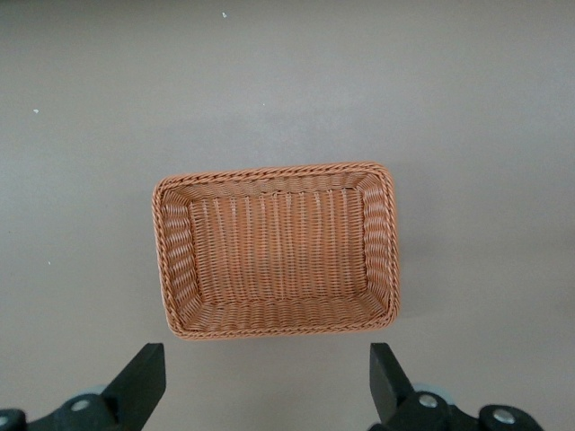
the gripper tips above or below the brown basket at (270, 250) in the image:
below
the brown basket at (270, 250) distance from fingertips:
390 millimetres
